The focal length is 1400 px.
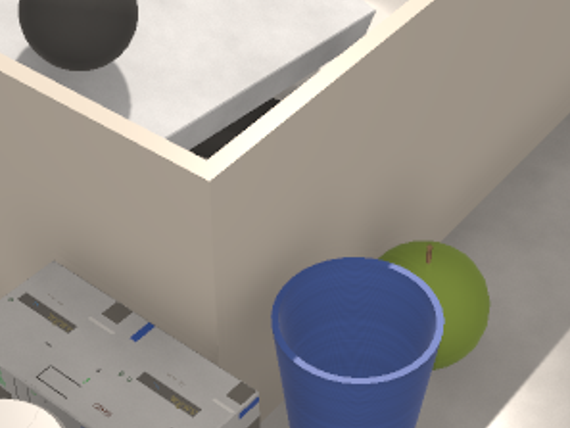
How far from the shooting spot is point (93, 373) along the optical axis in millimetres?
581

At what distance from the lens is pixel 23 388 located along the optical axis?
0.582m

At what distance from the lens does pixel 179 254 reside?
56.9cm

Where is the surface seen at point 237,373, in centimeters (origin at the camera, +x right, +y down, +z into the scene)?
(-2.1, 7.0, 61.6)

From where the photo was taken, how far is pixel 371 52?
59.0 centimetres

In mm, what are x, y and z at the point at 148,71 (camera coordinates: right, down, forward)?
(-68, -71, 711)

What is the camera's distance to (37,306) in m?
0.609

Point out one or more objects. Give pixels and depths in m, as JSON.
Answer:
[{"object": "ball", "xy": [77, 12], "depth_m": 0.654}, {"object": "box", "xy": [125, 415], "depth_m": 0.565}]

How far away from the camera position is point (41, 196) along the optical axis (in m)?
0.614

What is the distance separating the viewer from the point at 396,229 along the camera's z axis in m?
0.693

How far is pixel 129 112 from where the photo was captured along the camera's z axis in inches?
27.13
